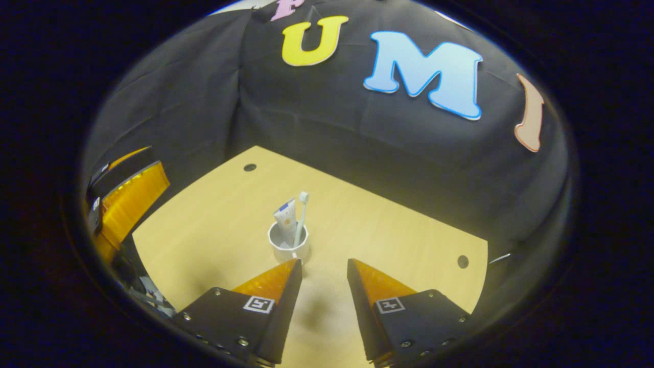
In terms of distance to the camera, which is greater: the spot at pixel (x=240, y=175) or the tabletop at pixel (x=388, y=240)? It's the spot at pixel (x=240, y=175).
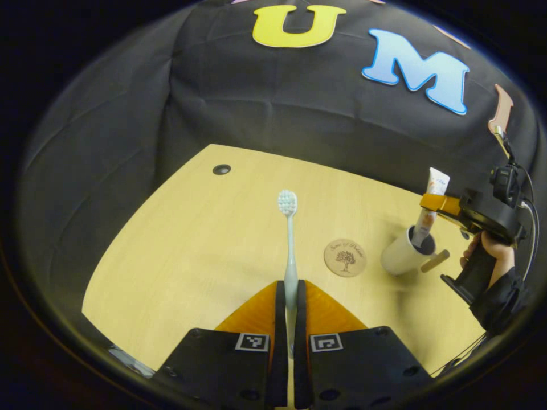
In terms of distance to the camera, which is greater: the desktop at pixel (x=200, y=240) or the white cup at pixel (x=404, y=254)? It's the desktop.
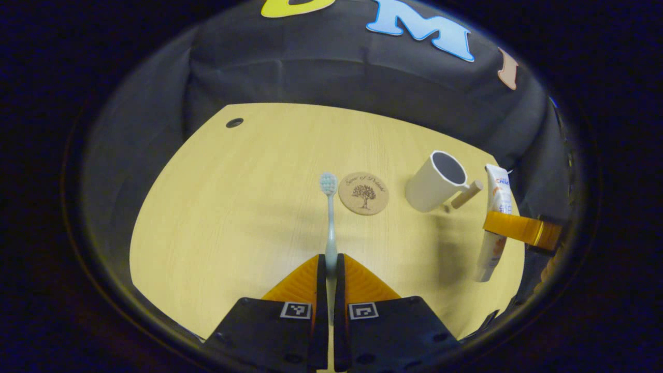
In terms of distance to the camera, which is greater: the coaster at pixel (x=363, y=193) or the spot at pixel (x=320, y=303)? It's the coaster at pixel (x=363, y=193).
